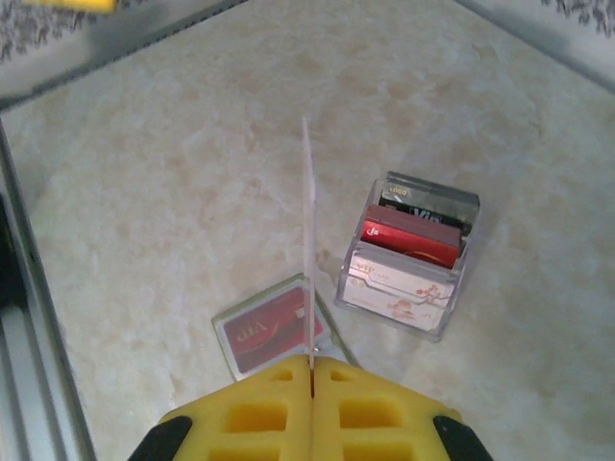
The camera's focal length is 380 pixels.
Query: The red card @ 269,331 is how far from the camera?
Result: The camera is 0.360 m from the red card @ 269,331.
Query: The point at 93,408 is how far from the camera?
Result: The camera is 0.353 m from the point at 93,408.
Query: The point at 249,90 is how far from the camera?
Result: The camera is 0.549 m from the point at 249,90.
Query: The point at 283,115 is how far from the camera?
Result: The camera is 0.516 m from the point at 283,115.
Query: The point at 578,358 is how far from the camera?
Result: The camera is 0.331 m from the point at 578,358.
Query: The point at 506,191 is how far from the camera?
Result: The camera is 0.421 m from the point at 506,191.
